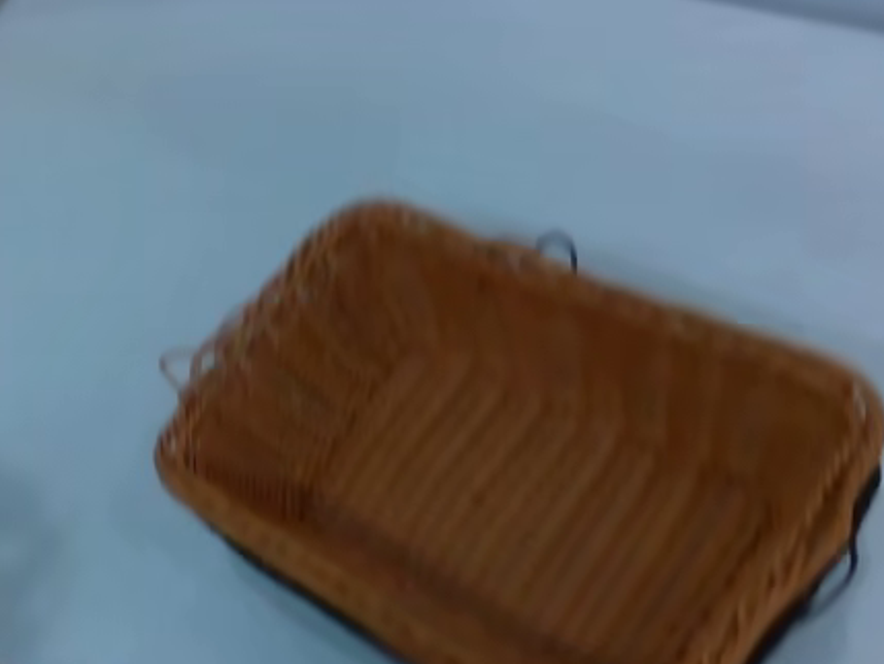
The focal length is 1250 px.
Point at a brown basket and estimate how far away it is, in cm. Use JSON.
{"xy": [524, 471], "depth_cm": 65.1}
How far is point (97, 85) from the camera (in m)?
0.909
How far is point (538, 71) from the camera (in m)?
0.789
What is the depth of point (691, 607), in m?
0.595
